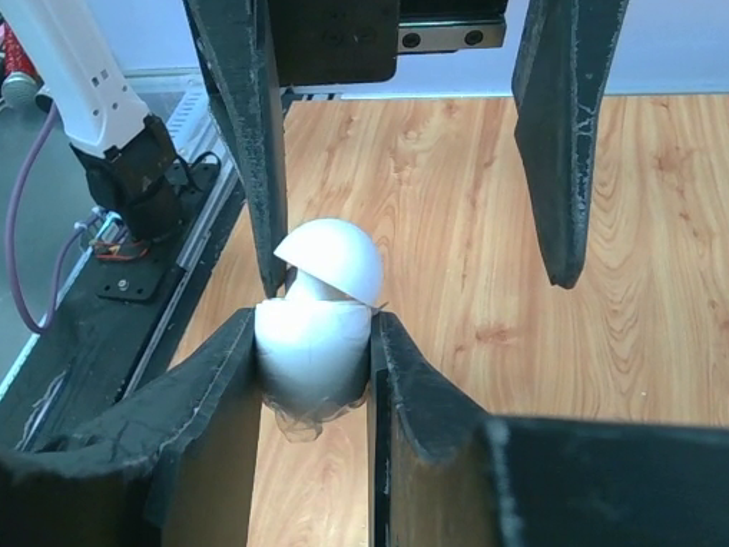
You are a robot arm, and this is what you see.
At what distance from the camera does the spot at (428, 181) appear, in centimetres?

65

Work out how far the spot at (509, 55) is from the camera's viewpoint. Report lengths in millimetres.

732

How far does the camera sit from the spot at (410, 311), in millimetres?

552

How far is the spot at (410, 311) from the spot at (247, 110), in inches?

17

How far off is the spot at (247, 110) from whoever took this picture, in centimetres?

14

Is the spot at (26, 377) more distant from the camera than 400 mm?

yes

